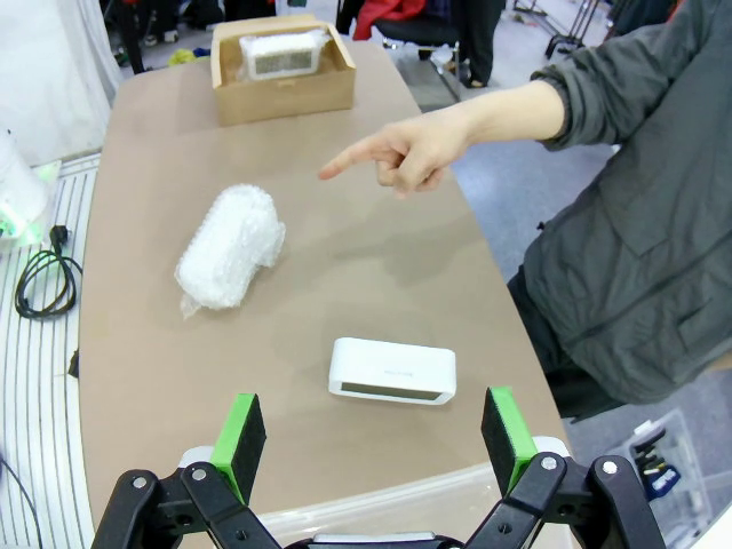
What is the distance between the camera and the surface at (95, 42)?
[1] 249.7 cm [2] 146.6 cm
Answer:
2
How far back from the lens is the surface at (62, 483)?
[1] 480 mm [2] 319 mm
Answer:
1
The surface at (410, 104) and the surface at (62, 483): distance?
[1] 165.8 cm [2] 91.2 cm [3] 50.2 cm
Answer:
2
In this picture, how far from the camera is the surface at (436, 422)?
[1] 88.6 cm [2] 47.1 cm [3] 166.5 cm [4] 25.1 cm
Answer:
2
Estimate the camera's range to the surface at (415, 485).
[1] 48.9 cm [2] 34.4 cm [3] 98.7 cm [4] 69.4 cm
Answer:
2
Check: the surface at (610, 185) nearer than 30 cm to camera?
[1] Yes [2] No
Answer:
2
